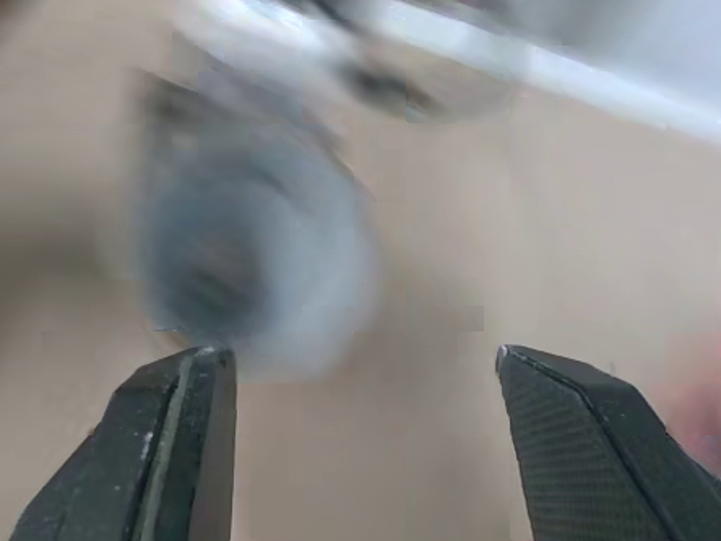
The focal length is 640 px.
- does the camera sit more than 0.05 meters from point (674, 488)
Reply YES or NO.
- YES.
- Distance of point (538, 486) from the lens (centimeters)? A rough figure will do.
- 9 centimeters.
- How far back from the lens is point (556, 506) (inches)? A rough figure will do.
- 3 inches.
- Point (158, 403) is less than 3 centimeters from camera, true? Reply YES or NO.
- NO.
